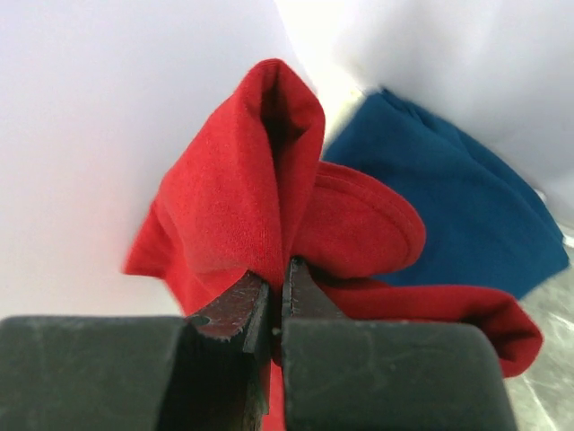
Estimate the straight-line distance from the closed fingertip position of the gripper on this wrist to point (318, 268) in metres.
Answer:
0.016

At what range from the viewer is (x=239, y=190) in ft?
0.391

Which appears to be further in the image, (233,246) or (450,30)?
(450,30)

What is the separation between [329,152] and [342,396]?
317 millimetres

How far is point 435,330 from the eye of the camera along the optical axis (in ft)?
0.109

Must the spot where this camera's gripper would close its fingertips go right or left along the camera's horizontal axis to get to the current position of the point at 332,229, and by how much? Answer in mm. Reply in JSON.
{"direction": "right", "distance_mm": 21}

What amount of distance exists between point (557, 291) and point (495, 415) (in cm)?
33.0

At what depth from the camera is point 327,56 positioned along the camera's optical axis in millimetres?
311

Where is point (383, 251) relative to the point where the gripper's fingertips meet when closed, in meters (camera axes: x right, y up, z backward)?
(0.044, 0.002, -0.005)

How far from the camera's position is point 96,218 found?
0.799ft

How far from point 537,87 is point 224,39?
0.213 meters

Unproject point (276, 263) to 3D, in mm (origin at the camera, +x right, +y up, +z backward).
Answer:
(-6, -16, -112)

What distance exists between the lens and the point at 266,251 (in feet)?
0.370

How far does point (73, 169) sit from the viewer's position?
0.216 metres

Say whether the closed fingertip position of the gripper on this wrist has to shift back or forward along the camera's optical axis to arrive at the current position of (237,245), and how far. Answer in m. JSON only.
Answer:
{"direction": "back", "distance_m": 0.030}

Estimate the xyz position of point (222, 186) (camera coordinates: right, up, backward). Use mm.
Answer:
(-25, 10, -125)

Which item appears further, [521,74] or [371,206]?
[521,74]

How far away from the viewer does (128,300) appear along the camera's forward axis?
0.303 metres

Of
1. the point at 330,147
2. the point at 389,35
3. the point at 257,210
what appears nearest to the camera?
the point at 257,210

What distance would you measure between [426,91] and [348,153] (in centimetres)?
8.3

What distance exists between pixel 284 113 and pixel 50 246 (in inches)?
7.37

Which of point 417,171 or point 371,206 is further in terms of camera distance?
point 417,171

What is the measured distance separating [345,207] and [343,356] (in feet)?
0.402

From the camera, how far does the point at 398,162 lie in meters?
0.299

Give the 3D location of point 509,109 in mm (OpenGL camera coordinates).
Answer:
(149, 72, -241)

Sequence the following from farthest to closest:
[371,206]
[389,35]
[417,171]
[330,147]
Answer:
[330,147] > [417,171] > [389,35] > [371,206]

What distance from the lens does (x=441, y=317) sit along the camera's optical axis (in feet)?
0.482
